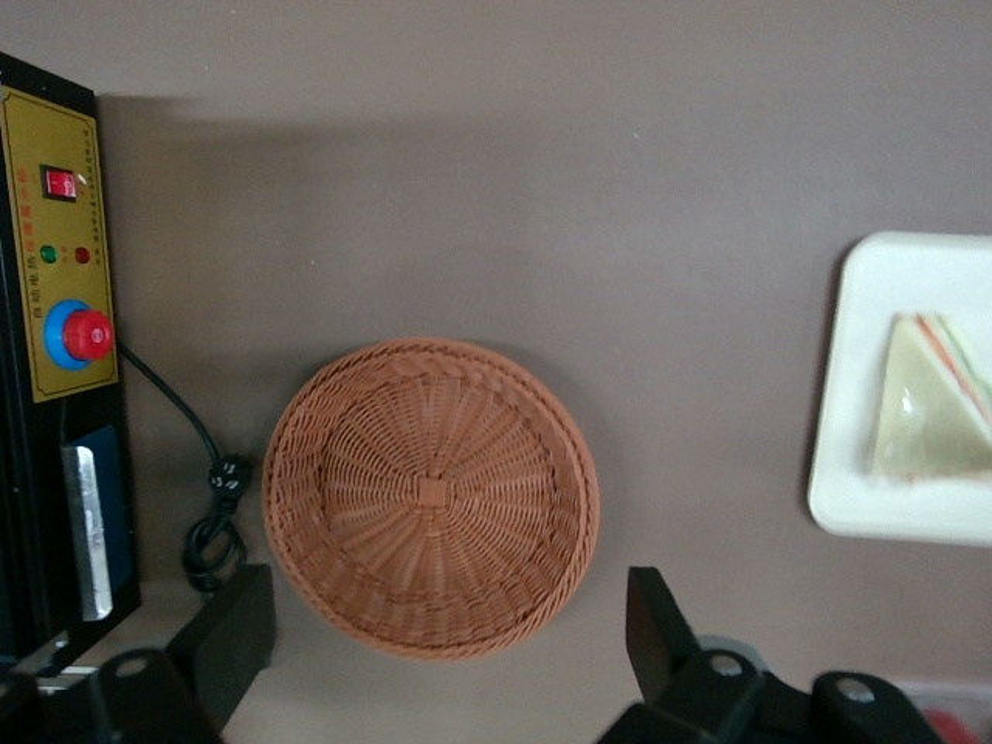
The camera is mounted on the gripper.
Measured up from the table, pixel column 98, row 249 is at 2.8 centimetres.
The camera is 53.7 centimetres above the table.
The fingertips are 38.6 centimetres off the table.
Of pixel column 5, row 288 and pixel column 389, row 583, pixel column 389, row 583 is lower.
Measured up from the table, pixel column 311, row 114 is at 0.0 centimetres.
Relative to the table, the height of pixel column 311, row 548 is 3.1 centimetres.
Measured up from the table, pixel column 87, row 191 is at 3.5 centimetres.
